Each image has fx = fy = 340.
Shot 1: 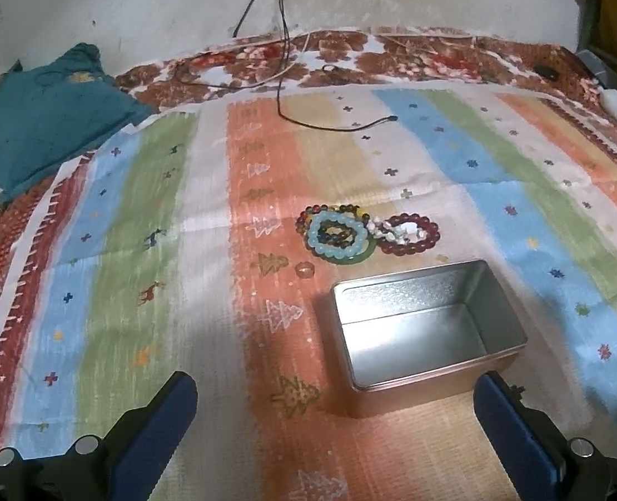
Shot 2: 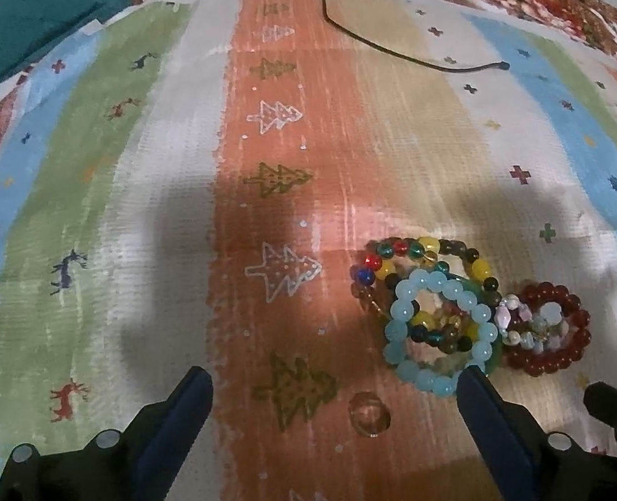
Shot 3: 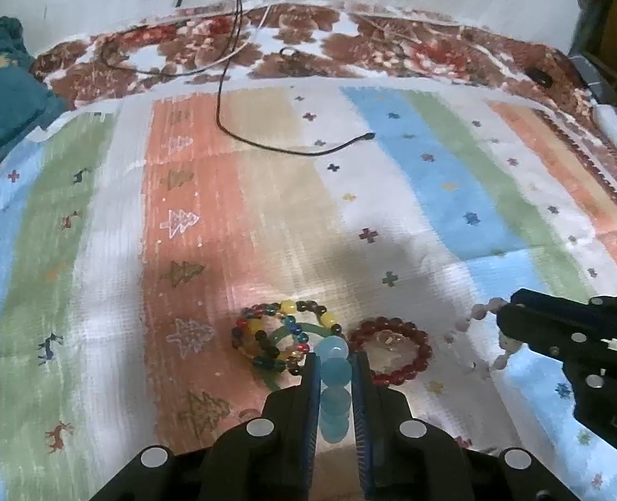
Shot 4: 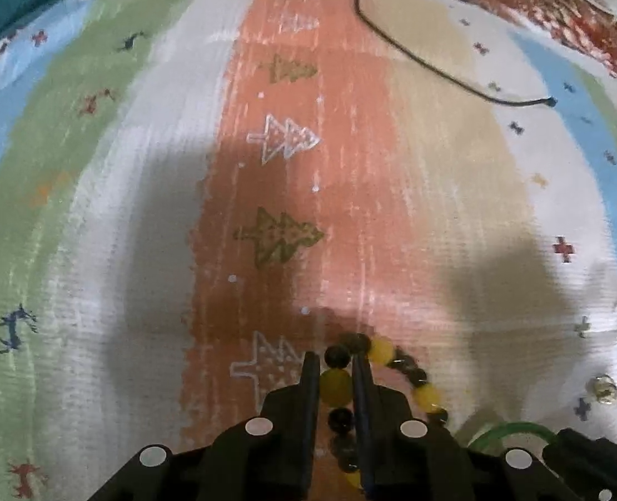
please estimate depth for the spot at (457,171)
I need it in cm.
20.2 cm.
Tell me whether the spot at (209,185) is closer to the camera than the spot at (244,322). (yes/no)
No.
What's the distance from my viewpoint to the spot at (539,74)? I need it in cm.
28.8 cm.
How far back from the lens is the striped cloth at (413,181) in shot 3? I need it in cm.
41.5 cm.
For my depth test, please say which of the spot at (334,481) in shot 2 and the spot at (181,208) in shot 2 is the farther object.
The spot at (181,208) in shot 2.
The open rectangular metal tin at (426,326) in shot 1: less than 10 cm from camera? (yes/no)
No.
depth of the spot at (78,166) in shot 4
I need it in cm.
16.9 cm.
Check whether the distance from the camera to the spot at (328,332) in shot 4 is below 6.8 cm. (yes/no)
No.
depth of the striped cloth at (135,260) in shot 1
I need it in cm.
38.5 cm.
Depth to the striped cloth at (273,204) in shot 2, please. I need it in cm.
20.8 cm.
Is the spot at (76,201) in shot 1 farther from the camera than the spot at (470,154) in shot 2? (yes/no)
Yes.
